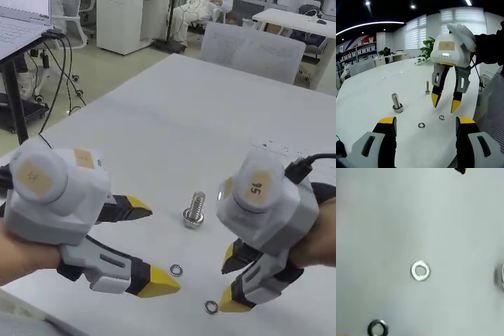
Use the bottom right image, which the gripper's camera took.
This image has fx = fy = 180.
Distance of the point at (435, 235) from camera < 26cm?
yes
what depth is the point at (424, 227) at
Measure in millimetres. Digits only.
188
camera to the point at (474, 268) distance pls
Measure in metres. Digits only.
0.185
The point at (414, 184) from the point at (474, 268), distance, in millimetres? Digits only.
118
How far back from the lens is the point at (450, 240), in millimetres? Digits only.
189
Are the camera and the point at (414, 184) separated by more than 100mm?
yes
